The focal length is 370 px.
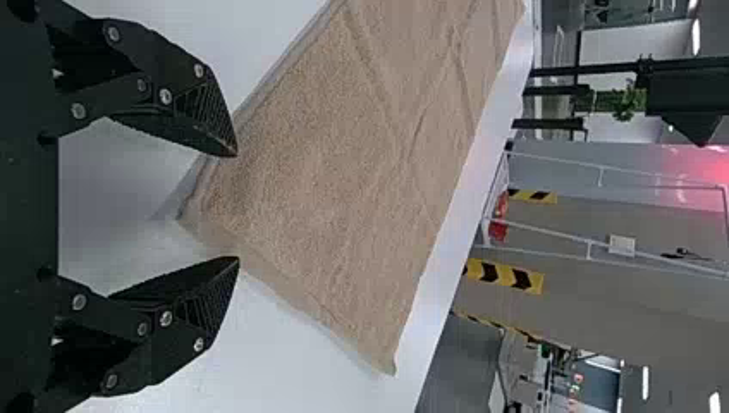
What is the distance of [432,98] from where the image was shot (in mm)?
455

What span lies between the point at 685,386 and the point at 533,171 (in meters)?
6.399

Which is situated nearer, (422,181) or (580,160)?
(422,181)

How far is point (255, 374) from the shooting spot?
277 millimetres

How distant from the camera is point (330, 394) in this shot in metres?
0.356

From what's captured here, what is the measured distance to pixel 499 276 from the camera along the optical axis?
2.245 meters

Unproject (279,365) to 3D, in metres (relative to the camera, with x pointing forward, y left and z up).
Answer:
(0.297, 0.072, -0.128)

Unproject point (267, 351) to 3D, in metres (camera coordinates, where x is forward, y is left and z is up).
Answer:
(0.285, 0.079, -0.112)

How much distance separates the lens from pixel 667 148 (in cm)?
243.9

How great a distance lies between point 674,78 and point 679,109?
156 millimetres

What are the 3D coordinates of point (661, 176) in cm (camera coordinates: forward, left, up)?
(227.8, -179.3, 17.6)

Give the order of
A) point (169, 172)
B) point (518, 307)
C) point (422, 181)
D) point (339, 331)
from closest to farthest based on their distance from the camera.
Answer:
point (169, 172)
point (339, 331)
point (422, 181)
point (518, 307)

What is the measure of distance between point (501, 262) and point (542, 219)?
1.354 feet

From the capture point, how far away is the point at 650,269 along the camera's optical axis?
1883 millimetres

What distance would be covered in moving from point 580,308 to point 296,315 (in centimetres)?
226.3

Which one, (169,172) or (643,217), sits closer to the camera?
(169,172)

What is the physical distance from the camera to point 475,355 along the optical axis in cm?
456.6

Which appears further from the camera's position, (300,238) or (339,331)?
(339,331)

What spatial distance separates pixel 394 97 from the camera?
15.02 inches

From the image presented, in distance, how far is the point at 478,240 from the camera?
2.410 m

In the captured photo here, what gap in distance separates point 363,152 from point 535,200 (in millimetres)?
2419

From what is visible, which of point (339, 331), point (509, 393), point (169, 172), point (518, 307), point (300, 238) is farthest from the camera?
point (509, 393)

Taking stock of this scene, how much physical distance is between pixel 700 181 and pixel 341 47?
2.498 meters
